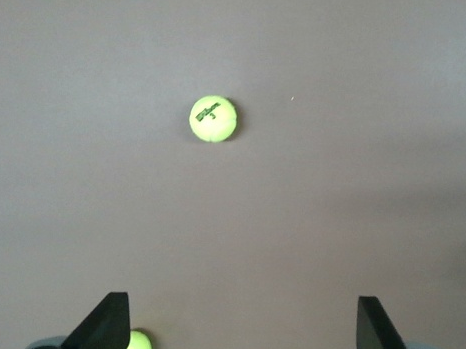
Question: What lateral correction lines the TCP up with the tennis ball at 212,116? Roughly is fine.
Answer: left 7 cm

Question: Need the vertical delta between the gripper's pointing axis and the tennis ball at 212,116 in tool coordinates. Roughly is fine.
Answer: up 11 cm

